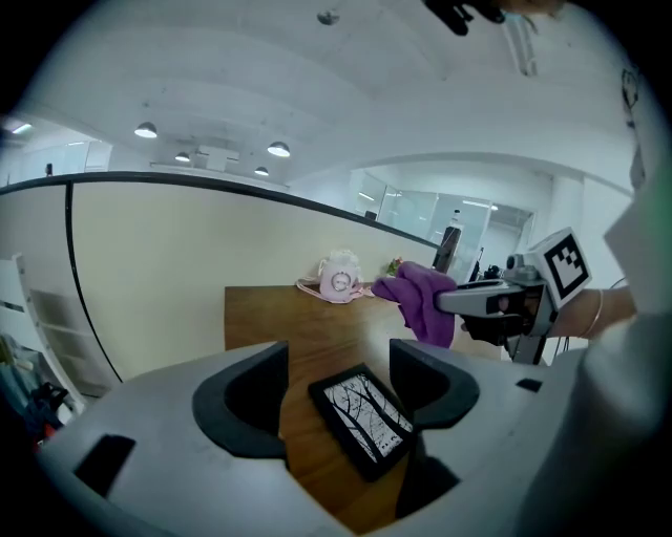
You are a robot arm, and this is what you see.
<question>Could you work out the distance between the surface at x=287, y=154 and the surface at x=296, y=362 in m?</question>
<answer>Around 3.91 m.</answer>
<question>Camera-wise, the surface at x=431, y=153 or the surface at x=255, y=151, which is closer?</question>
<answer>Pretty sure it's the surface at x=431, y=153.</answer>
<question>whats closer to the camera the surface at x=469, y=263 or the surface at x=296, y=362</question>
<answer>That would be the surface at x=296, y=362.</answer>
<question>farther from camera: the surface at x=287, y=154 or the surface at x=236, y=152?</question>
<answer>The surface at x=236, y=152 is deeper.</answer>
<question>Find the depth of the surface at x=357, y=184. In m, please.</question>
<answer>The surface at x=357, y=184 sits about 3.24 m away.</answer>
